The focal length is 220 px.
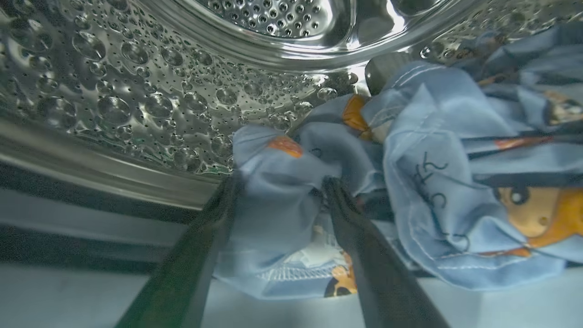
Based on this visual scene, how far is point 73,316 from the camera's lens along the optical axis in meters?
0.091

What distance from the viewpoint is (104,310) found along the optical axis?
0.100 metres

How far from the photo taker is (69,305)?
0.092 metres

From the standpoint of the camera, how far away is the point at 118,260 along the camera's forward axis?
0.112m

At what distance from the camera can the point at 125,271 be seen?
0.369 feet

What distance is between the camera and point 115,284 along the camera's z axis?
0.107 meters

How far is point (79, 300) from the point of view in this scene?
0.311 ft
